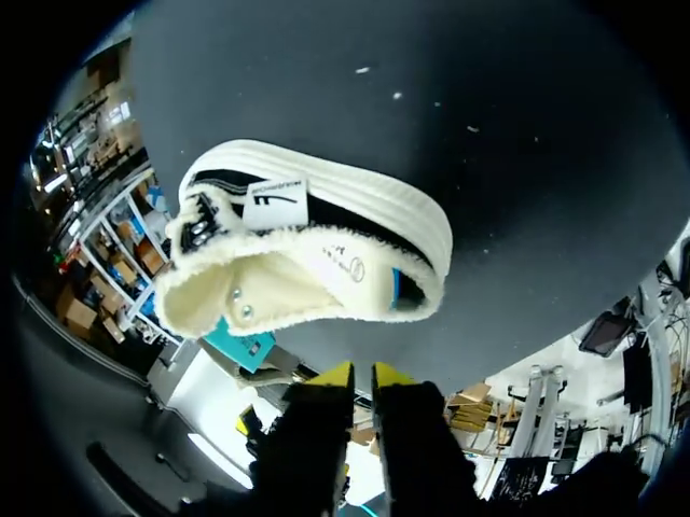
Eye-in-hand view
<question>Estimate the true distance between the surface at (500, 233) and the surface at (184, 313).
Options: 20.6 centimetres | 33.5 centimetres | 54.4 centimetres | 12.7 centimetres</question>
<answer>20.6 centimetres</answer>
<question>what depth is the surface at (184, 313) at
Options: 8.0 centimetres | 11.8 centimetres | 5.4 centimetres | 3.6 centimetres</question>
<answer>11.8 centimetres</answer>
<question>Estimate, in the real 3D scene, the distance from the surface at (469, 121) to the surface at (461, 417).
Options: 287.1 centimetres | 101.5 centimetres | 482.8 centimetres | 170.7 centimetres</question>
<answer>287.1 centimetres</answer>
<question>Find the distance between the surface at (254, 101) and the camera.
Options: 5.4 centimetres | 11.1 centimetres</question>
<answer>11.1 centimetres</answer>
